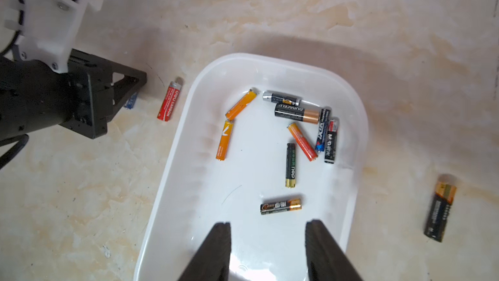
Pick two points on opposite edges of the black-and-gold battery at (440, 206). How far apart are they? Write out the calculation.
True size ≈ 5.8 cm
Edge pixels: (431, 238), (449, 175)
Size in pixels = √((449 - 431)² + (238 - 175)²) = 66 px
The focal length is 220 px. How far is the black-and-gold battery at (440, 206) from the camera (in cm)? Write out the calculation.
Depth = focal length · true size / size in pixels = 220 · 5.8 / 66 = 19.3 cm
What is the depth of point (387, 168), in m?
0.22
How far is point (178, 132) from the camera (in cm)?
20.9
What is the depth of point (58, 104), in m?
0.20
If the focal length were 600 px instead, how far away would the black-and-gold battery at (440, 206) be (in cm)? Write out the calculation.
Depth = focal length · true size / size in pixels = 600 · 5.8 / 66 = 52.7 cm
